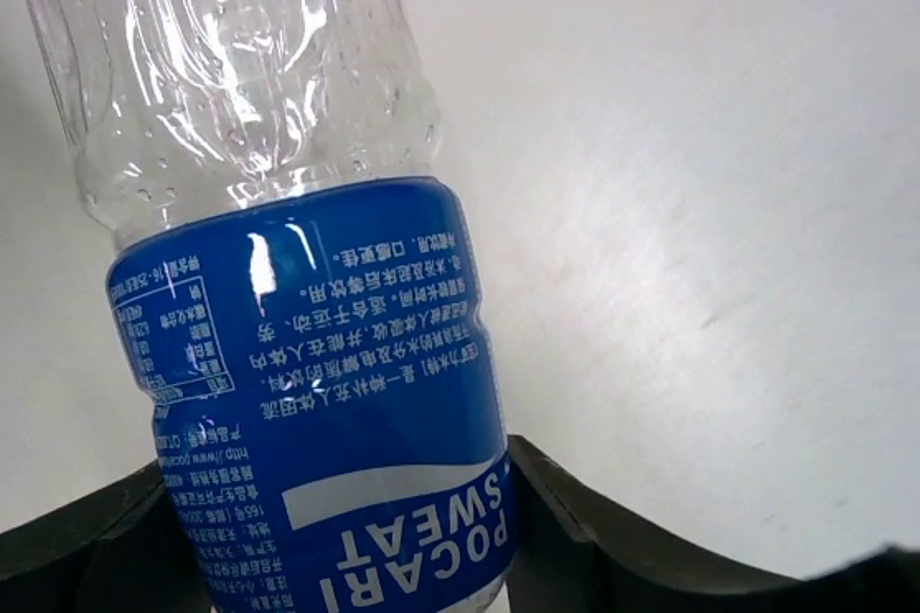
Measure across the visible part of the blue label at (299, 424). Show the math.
Real size ≈ 5.6 cm
Edges: (160, 459), (491, 377)
Size in the image = √((491 − 160)² + (459 − 377)²) = 341 px
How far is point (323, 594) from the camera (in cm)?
10.1
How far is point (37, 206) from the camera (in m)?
0.286
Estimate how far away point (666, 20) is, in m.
0.243
